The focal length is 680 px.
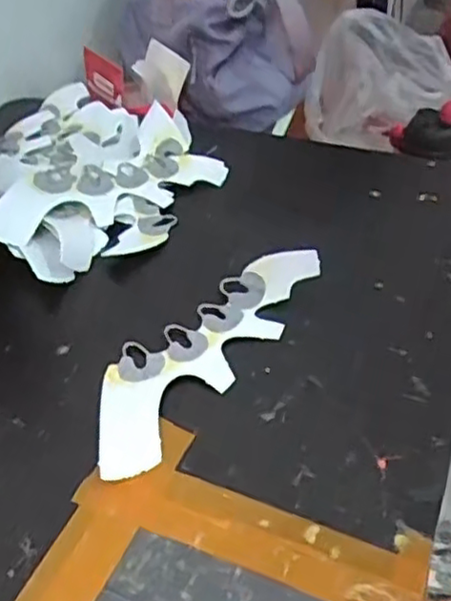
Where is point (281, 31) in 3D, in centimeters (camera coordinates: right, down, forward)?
(8.0, -38.3, 95.2)

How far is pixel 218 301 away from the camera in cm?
55.0

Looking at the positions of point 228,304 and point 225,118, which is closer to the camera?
point 228,304

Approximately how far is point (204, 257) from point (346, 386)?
18.6 centimetres

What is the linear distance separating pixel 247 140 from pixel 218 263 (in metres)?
0.20

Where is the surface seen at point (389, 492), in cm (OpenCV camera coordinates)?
(10.0, 11.7, 41.8)

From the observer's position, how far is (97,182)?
65.9 centimetres

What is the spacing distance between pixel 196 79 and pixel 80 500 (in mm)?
649

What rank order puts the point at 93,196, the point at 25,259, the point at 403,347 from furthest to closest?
the point at 93,196
the point at 25,259
the point at 403,347

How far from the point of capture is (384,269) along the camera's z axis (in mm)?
566

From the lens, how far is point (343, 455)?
0.44 meters

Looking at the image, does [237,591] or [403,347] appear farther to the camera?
[403,347]

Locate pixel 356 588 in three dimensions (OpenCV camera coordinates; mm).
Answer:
(71, 156, 376)

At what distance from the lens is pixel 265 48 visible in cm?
99.9

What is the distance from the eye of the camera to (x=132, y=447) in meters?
0.45

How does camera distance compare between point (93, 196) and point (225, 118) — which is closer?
point (93, 196)

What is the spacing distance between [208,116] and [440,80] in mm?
359

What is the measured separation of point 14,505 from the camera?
0.43 metres

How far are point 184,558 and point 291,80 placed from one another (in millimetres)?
790

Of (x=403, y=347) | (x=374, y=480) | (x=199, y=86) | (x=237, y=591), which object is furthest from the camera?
(x=199, y=86)

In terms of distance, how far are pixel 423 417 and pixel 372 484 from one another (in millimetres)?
64

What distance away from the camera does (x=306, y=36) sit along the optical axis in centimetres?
90.7

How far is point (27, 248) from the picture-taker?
591 millimetres
